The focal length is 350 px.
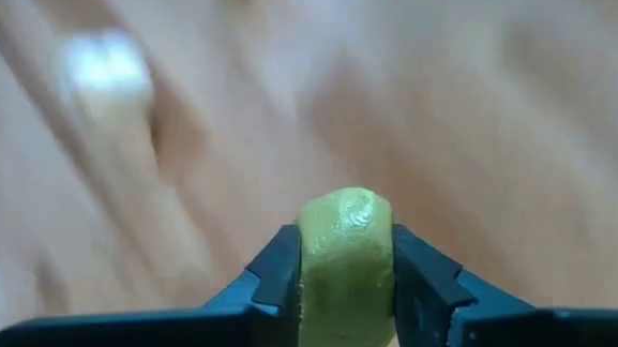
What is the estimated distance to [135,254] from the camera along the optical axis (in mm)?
212

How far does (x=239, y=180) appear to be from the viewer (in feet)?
0.64

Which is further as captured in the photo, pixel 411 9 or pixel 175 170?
pixel 175 170

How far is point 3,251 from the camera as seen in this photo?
241 millimetres

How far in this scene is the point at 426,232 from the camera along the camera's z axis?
0.17 m

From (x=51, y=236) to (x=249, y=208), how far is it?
14.3cm

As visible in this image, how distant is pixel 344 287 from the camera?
3.41 inches

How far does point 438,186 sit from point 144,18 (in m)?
0.20

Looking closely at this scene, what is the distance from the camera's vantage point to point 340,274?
3.41 inches

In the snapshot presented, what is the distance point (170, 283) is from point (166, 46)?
0.14 meters

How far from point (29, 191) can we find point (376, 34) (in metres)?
0.24

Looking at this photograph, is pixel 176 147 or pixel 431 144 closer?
pixel 431 144

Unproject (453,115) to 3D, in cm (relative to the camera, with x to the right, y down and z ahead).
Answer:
(6.9, -2.8, 16.4)

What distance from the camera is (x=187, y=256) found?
202mm

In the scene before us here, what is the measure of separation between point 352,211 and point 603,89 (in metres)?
0.14

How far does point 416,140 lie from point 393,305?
0.326 feet

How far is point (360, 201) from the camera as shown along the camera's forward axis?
0.10 metres

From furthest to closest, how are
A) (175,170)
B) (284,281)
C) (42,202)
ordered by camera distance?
(42,202) > (175,170) > (284,281)

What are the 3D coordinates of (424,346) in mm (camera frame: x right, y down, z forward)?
(24, 36, 70)

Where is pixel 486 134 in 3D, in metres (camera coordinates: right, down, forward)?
(0.083, -0.018, 0.160)

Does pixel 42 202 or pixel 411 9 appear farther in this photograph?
pixel 42 202

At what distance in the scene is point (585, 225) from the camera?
14.7cm

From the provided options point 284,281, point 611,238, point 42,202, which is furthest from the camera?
point 42,202
